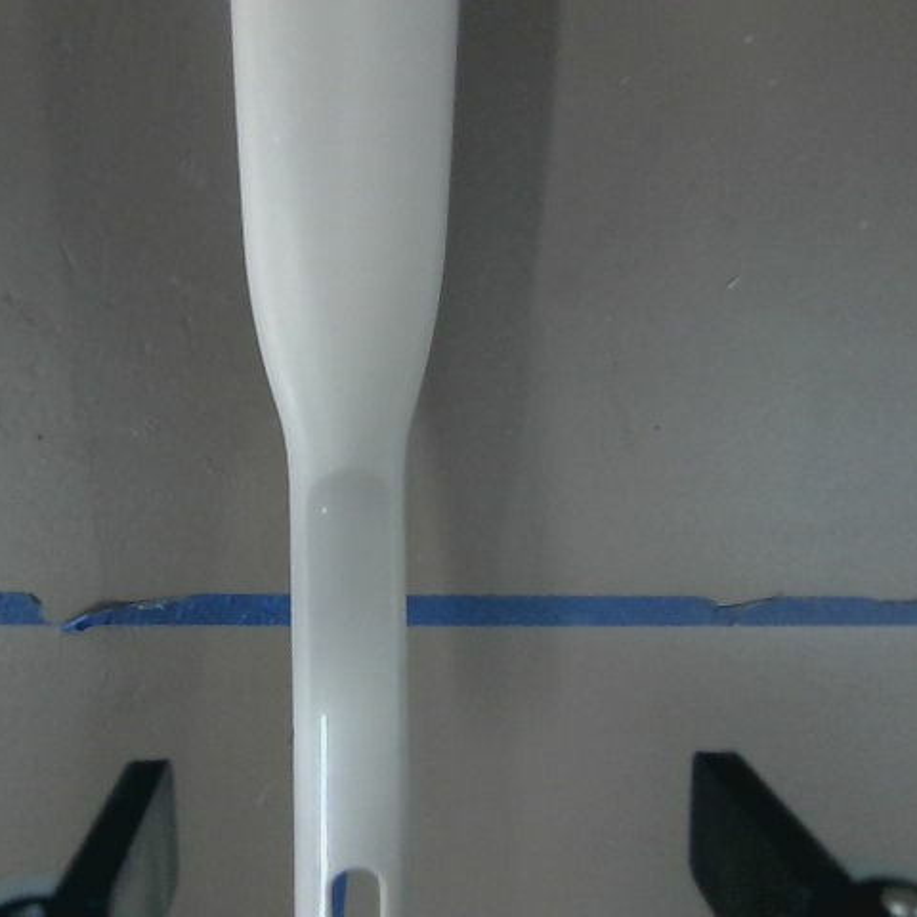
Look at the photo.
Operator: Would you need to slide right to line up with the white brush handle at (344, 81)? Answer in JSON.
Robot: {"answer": false}
